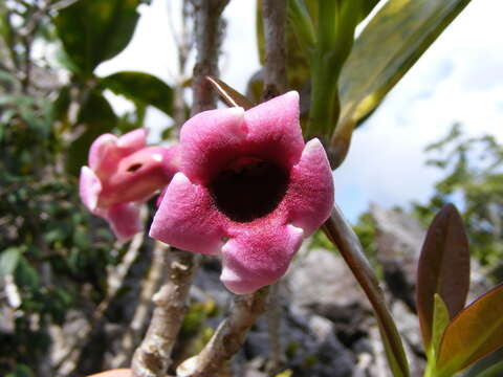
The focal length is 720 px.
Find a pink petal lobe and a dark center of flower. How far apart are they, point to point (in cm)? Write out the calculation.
Pink petal lobe: at (310, 189), depth ~ 11.4 cm
Dark center of flower: at (248, 189), depth ~ 12.3 cm
Offset across the image ~ 1.0 cm
Depth offset = 12.3 - 11.4 = 0.9 cm
Straight-line distance = sqrt(offset across the image**2 + depth offset**2) = sqrt(1.0**2 + 0.9**2) = 1.3 cm
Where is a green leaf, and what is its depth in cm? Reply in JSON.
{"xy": [442, 268], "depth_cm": 15.7}
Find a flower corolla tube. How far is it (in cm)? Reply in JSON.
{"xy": [246, 192], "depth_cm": 12.3}
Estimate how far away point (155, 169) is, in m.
0.15
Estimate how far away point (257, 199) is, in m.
0.12
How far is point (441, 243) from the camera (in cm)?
15.9
